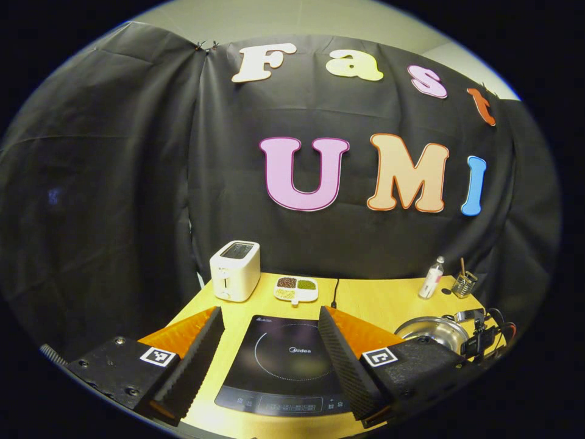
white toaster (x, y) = x=235, y=271
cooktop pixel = x=281, y=360
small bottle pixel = x=431, y=277
